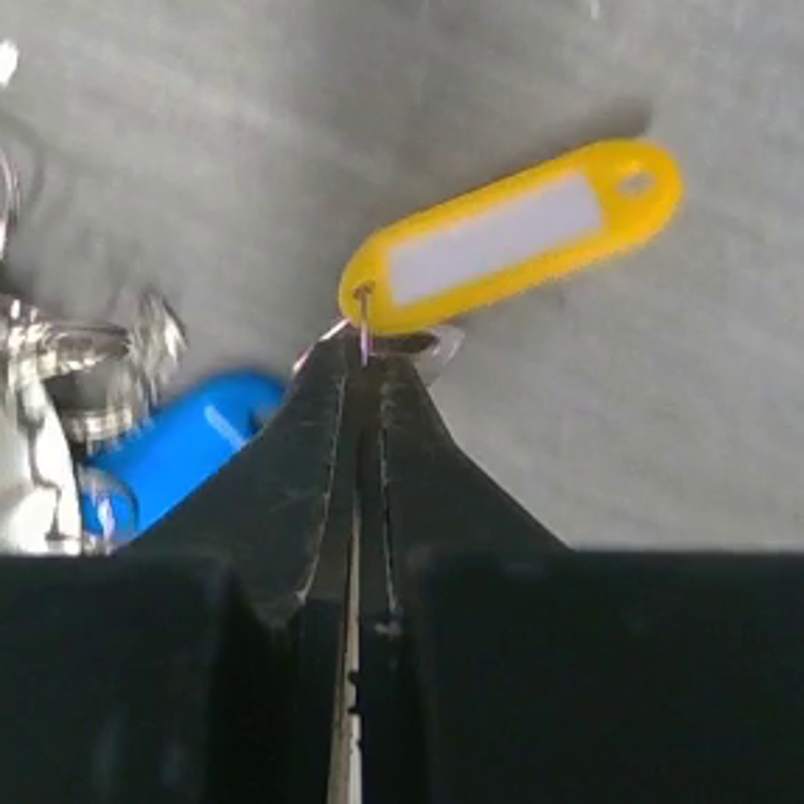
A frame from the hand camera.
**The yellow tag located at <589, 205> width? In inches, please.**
About 0.6 inches, judging by the image.

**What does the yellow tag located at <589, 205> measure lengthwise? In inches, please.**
Roughly 2.0 inches at its longest.

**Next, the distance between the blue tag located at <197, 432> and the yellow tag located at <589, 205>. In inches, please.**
It's about 2.8 inches.

